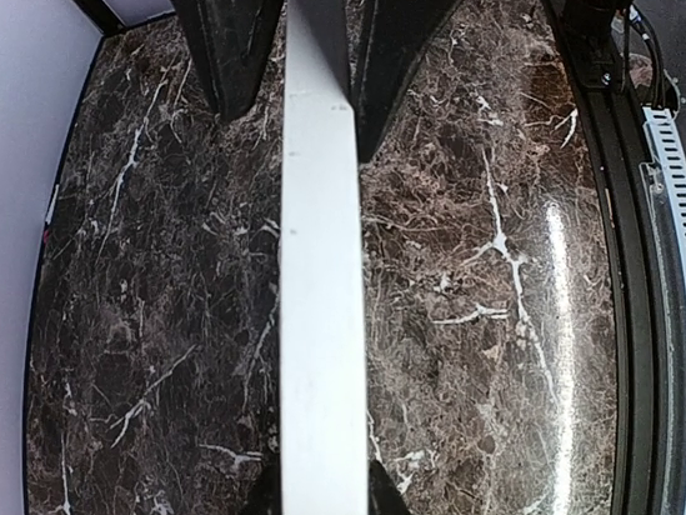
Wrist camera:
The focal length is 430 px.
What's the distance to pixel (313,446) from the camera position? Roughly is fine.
7 cm
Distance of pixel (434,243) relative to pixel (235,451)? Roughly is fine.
28 cm
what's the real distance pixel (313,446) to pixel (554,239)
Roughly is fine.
38 cm
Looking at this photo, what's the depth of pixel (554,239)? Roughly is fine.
38 cm
